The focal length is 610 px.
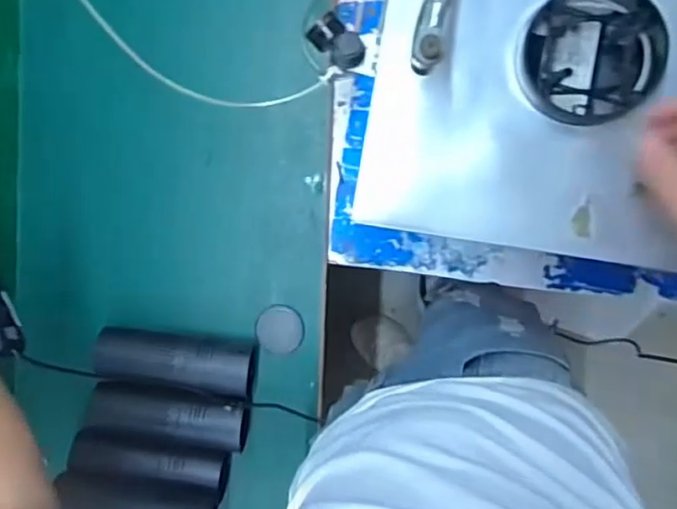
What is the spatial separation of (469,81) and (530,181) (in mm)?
95

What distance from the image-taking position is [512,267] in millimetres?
655

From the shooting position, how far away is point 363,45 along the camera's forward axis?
1.695 ft

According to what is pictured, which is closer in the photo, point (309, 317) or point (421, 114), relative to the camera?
point (421, 114)

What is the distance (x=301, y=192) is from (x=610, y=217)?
0.296 m

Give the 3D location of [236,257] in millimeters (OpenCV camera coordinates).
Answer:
(-116, 3, 676)

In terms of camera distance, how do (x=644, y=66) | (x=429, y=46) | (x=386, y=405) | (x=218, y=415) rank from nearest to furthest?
1. (x=429, y=46)
2. (x=644, y=66)
3. (x=386, y=405)
4. (x=218, y=415)

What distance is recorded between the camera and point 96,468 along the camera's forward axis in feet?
1.967

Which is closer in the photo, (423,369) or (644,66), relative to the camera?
(644,66)

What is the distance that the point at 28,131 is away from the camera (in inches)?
25.27

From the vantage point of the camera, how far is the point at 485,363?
2.079ft

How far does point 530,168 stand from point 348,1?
0.279m

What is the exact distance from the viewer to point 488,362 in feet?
2.083

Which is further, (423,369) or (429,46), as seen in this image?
(423,369)

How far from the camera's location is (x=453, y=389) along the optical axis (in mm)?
546

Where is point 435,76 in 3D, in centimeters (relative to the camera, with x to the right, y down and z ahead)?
(7.6, -14.3, 50.7)

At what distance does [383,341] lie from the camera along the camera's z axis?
4.397ft

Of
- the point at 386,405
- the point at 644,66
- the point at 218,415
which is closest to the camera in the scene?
the point at 644,66

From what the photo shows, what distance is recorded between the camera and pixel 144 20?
65.1 cm

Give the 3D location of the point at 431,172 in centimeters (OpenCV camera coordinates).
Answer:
(7.5, -6.8, 52.6)

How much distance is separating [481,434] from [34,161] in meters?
0.533

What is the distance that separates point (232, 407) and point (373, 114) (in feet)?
1.044

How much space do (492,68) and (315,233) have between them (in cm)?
24.4
